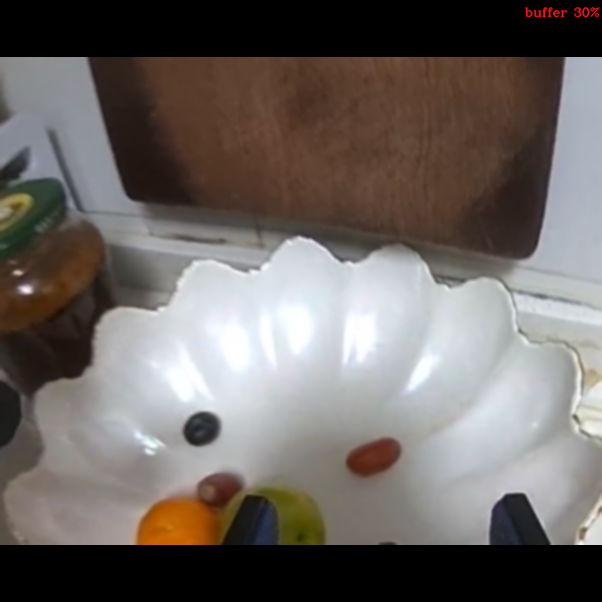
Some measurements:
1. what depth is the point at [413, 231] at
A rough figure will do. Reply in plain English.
Close to 283 millimeters.
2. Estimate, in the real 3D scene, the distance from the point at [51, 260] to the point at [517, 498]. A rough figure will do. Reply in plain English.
Around 270 millimeters, point to point.
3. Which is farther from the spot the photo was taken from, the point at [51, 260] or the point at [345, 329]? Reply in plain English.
It's the point at [345, 329].
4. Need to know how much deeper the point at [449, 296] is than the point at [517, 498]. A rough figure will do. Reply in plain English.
The point at [449, 296] is 205 millimeters farther back.
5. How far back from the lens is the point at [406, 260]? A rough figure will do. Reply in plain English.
About 321 millimeters.
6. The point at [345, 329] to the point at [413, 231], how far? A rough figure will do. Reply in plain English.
Just about 83 millimeters.
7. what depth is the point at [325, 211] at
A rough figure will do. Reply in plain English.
Around 301 millimeters.
